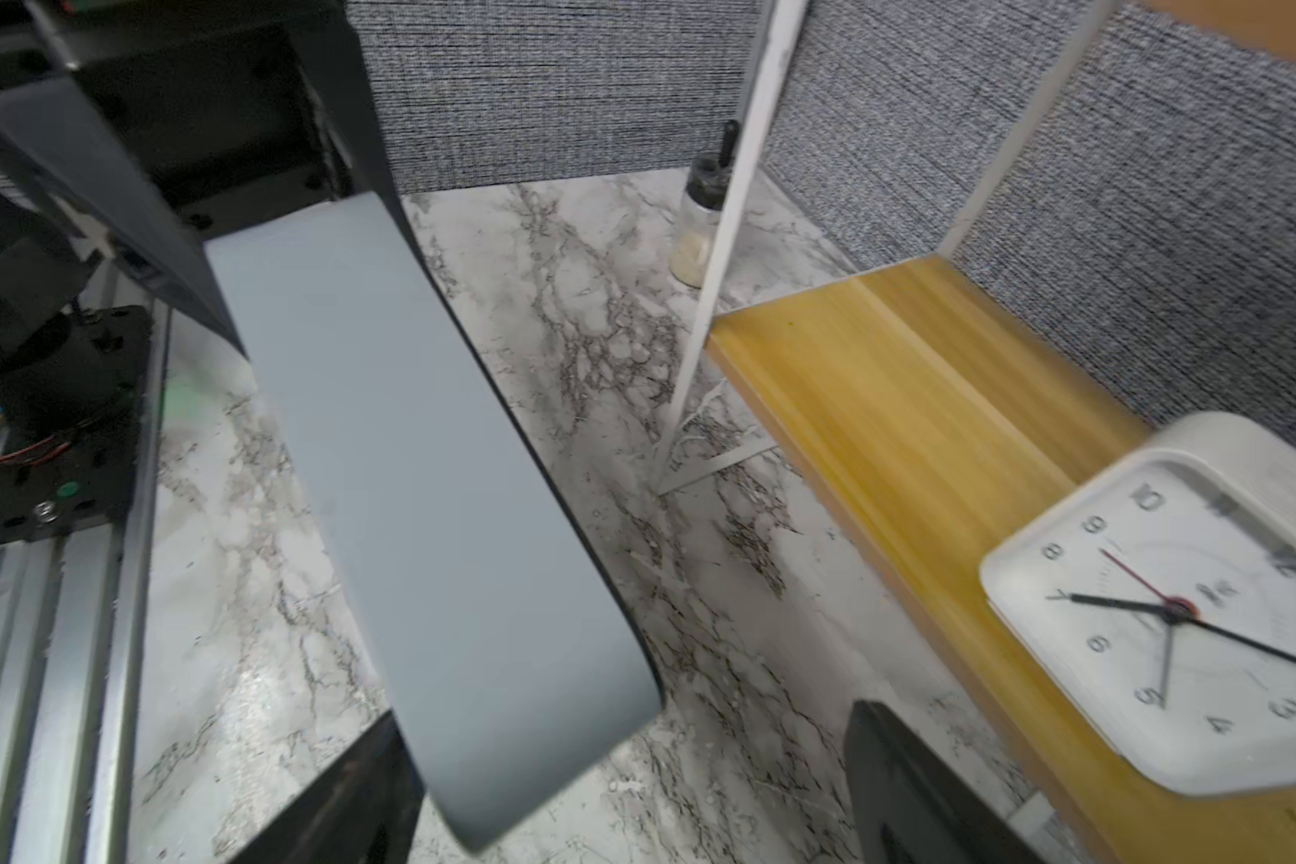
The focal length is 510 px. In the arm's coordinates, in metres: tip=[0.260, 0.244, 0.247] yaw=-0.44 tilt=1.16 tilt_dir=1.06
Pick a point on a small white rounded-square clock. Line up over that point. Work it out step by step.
Small white rounded-square clock: pixel (1194, 592)
Spot straight below the gripper: (640, 739)
Offset right in the image ≈ 0.176 m
Offset up in the image ≈ 0.049 m
Image right, in the arm's axes = (cos(yaw), sin(yaw)) = (cos(-0.44), sin(-0.44)) = (0.905, -0.426)
Image up, in the arm's axes = (-sin(yaw), cos(yaw)) = (0.426, 0.905)
Move = offset right × image right + offset up × image up = 0.176 × (0.905, -0.426) + 0.049 × (0.426, 0.905) = (0.180, -0.031) m
Goal = tip + move = (0.260, 0.244) + (0.180, -0.031) = (0.440, 0.213) m
Length of the move = √(0.180² + (-0.031)²) = 0.183 m
Lined up already (within 0.02 m)? 0.183 ≥ 0.02, so no
